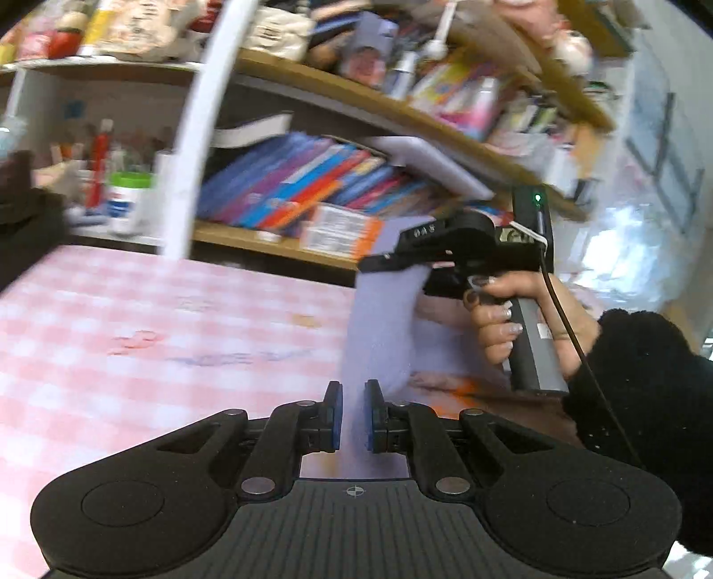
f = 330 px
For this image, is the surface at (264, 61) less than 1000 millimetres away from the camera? Yep.
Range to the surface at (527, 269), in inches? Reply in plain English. The camera sees the surface at (527, 269) at a depth of 11.1 inches.
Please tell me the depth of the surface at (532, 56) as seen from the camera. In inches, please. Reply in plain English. The camera sees the surface at (532, 56) at a depth of 22.0 inches.
